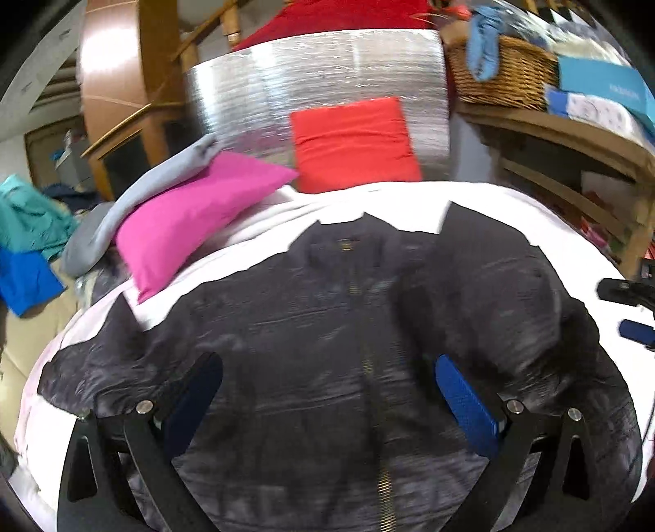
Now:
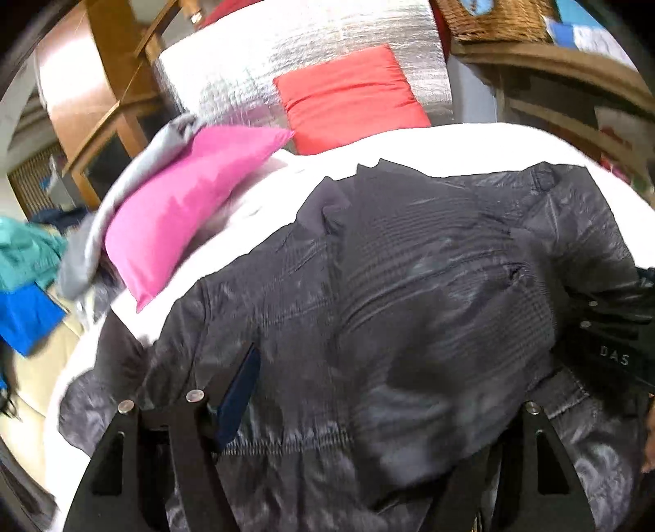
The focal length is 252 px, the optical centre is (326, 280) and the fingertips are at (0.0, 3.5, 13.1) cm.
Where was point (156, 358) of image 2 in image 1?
[159, 338]
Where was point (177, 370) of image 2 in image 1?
[176, 350]
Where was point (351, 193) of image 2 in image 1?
[334, 237]
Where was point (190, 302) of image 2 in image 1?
[193, 300]
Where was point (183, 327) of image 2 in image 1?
[184, 318]
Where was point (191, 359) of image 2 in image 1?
[189, 344]
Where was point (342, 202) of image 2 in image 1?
[326, 243]
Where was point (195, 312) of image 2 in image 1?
[195, 309]
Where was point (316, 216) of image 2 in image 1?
[303, 250]
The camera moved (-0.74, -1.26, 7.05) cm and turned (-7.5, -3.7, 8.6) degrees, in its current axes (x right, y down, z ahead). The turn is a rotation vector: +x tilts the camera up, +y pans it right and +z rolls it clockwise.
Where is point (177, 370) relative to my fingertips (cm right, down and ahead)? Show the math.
Match in image 1: (176, 350)
Lens distortion: large, but it mostly cancels out here
Corrected for the turn = (176, 350) rotated by (7.5, 3.7, -8.6) degrees = (210, 333)
Shift in y = 333 - 370 = -37 px
Pixels from centre = 333 - 280 = 53 px
Depth = (focal length * move down - pixels from centre * move ahead) / shift = (252 * (-1.26) - 53 * 7.05) / (-37) = (-317.52 - 373.65) / (-37) = -691.17 / (-37) = 18.7 cm
Right of the camera ~ -13.4 cm
Down from the camera ~ 8.1 cm
Offset = (right, down, depth) - fingertips = (-13.4, 8.1, 18.7) - (0.0, 3.5, 13.1) = (-13.4, 4.6, 5.6) cm
Between the fingers? no
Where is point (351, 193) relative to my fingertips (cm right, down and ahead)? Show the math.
Match in image 1: (334, 237)
Lens distortion: small
Corrected for the turn = (334, 237) rotated by (7.5, 3.7, -8.6) degrees = (342, 200)
Shift in x = 342 - 351 = -9 px, too small to triangulate
Depth ~ 29.3 cm
Right of the camera ~ 3.0 cm
Down from the camera ~ -10.5 cm
Offset = (right, down, depth) - fingertips = (3.0, -10.5, 29.3) - (0.0, 3.5, 13.1) = (3.0, -14.0, 16.2) cm
Between the fingers? no
